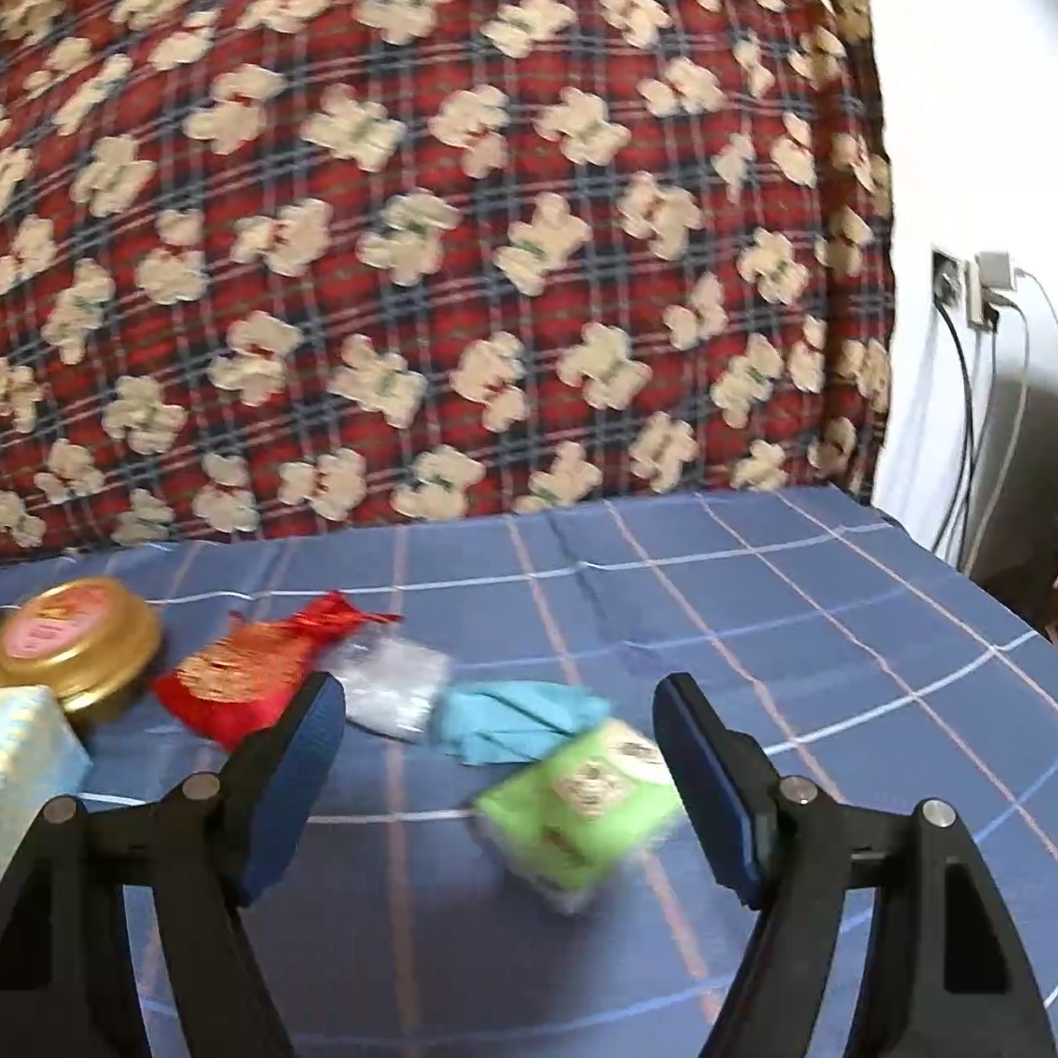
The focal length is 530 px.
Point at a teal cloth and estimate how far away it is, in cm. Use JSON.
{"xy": [483, 723], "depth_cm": 21.8}
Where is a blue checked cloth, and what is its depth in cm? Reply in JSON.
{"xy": [828, 637], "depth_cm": 27.2}
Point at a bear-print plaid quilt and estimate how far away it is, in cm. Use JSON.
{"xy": [186, 239], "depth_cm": 30.1}
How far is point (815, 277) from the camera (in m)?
0.41
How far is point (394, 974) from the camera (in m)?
0.12
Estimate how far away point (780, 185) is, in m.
0.36
